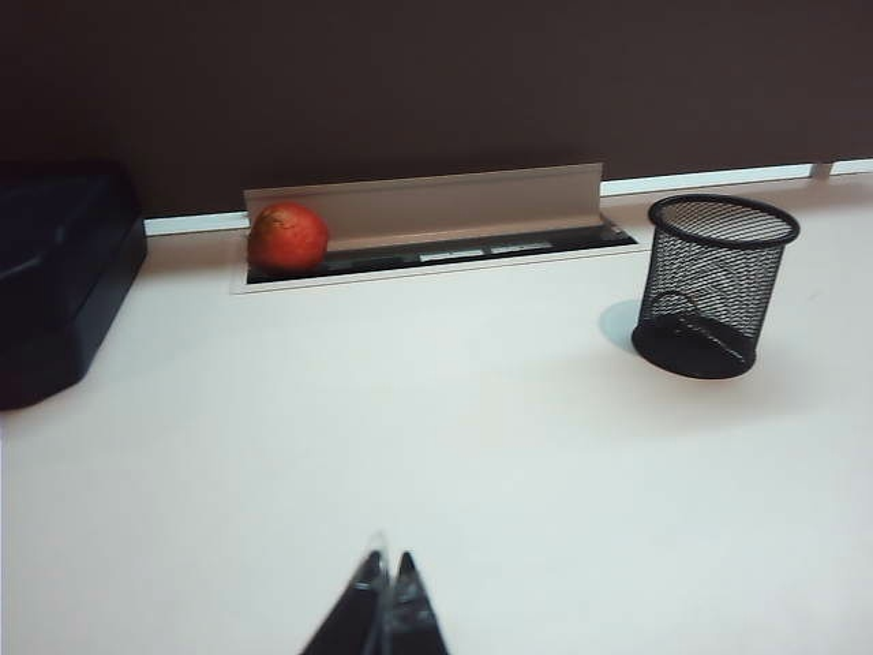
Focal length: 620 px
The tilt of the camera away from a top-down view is 60 deg.
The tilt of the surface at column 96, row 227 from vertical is 0 deg.
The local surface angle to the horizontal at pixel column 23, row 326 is 82 deg.
